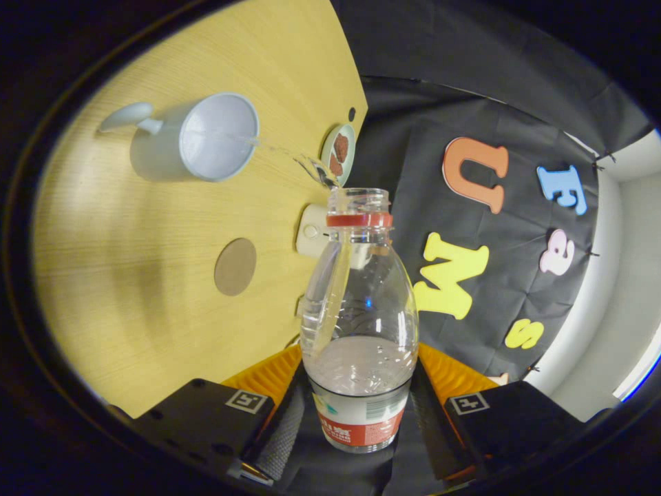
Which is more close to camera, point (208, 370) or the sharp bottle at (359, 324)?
sharp bottle at (359, 324)

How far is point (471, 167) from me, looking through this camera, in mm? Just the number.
701

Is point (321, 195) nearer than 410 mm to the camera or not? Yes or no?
No.

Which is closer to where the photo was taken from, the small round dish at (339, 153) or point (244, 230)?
point (244, 230)

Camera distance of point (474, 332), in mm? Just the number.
790

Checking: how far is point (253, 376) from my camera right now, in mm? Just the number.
93

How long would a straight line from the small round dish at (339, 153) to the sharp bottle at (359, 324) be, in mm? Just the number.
587

